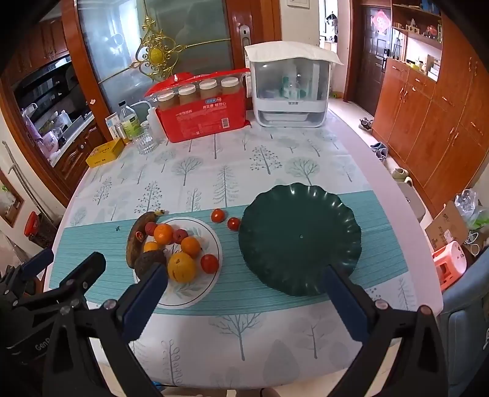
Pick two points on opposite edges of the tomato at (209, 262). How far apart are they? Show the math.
Physical size ~ 3.7 cm
Opposite edges: (206, 254), (213, 273)
Apparent size = sqrt((213 - 206)**2 + (273 - 254)**2) = 20 px
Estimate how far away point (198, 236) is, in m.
0.382
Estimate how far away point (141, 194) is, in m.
0.471
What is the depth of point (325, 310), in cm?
27.0
